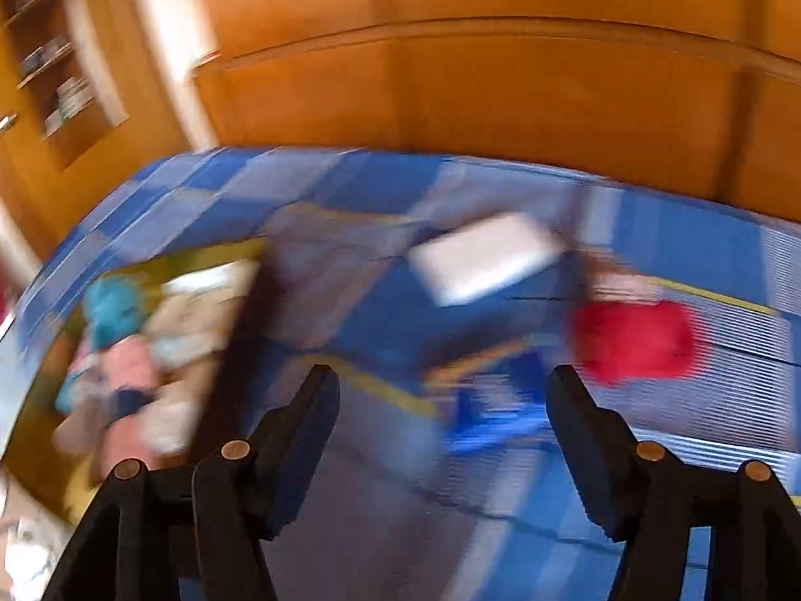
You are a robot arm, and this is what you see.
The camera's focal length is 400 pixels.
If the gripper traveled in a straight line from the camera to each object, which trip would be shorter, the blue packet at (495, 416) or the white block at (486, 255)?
the blue packet
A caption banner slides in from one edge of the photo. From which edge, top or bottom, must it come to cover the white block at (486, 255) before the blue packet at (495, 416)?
top
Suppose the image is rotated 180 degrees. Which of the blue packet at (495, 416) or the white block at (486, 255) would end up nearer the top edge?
the blue packet
